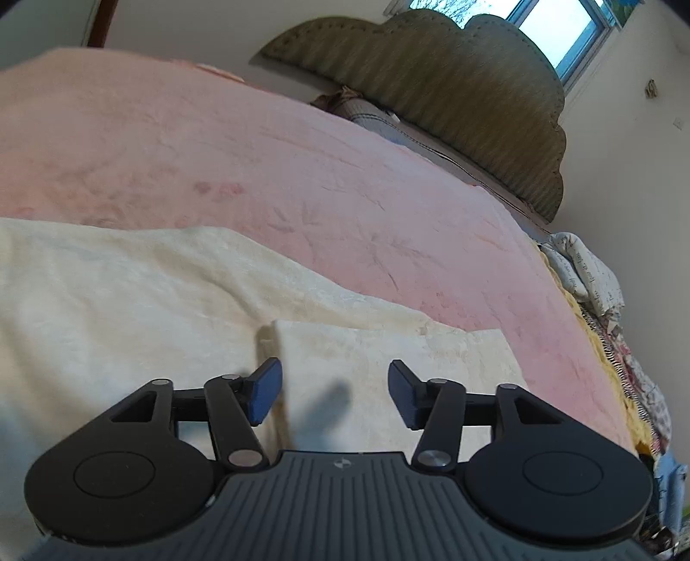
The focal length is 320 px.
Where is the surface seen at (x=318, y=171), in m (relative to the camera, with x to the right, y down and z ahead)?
(-0.029, -0.157, 0.394)

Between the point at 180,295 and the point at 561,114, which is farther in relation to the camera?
the point at 561,114

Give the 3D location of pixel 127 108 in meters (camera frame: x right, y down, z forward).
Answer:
(-0.255, -0.220, 0.275)

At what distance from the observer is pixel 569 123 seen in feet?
4.791

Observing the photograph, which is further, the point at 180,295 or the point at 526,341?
the point at 526,341

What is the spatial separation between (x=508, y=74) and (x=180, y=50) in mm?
1555

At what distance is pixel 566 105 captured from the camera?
1368 mm

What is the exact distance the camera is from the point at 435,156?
3.752 feet

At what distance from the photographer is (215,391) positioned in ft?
0.299

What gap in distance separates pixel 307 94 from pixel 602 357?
4.810 feet

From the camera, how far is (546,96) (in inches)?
51.03

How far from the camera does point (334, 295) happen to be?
0.750 feet

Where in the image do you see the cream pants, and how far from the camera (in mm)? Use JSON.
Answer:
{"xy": [151, 302], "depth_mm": 162}

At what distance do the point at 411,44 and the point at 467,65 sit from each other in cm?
30.5

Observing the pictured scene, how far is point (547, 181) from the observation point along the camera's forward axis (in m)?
1.779

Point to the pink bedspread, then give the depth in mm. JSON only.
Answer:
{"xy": [301, 172], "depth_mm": 371}

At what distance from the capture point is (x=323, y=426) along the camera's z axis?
162 mm

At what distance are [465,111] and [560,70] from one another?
32.88 inches

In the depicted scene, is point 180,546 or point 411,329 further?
point 411,329
